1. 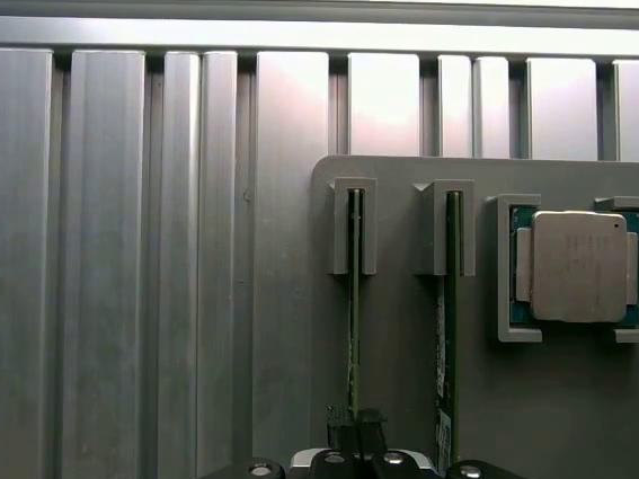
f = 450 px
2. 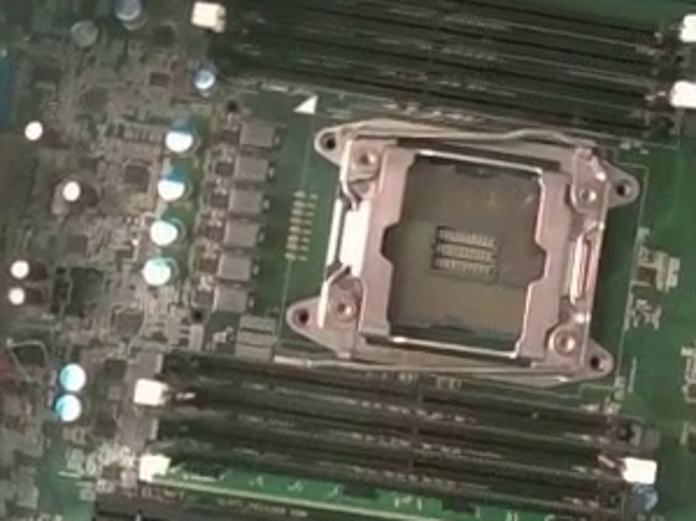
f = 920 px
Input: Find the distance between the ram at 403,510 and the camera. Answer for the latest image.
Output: 10.4 inches
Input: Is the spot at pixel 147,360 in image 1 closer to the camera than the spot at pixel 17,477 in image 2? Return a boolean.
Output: True
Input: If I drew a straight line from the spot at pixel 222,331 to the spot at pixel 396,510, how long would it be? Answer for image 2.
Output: 3.1 inches
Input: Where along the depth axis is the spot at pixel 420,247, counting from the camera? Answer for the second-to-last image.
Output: 7.0 inches
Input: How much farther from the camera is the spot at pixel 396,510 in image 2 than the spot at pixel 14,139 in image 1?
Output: 2.8 inches
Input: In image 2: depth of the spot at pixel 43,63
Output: 11.9 inches
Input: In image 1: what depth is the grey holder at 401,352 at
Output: 7.0 inches
